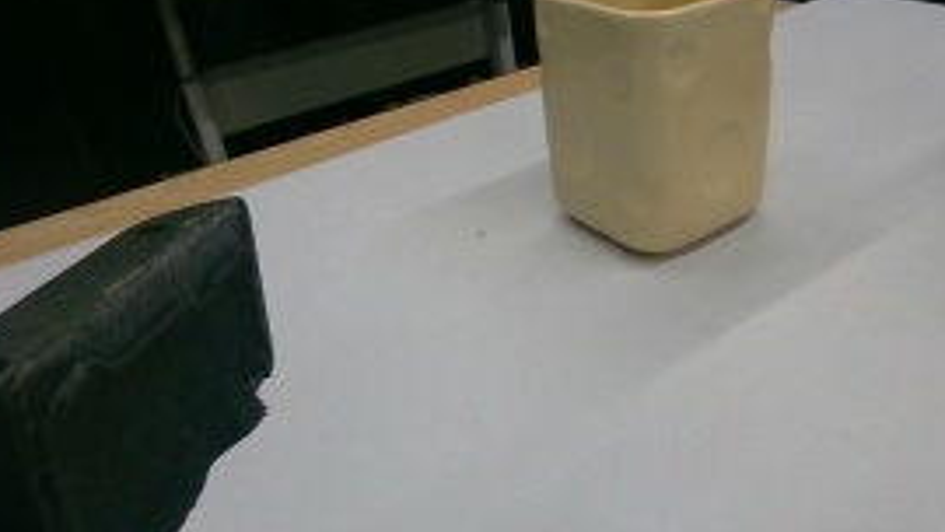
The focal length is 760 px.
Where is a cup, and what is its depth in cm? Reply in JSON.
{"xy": [652, 26], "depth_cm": 27.9}
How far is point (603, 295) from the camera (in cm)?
32.1
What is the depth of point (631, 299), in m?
0.317
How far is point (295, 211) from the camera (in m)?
0.407
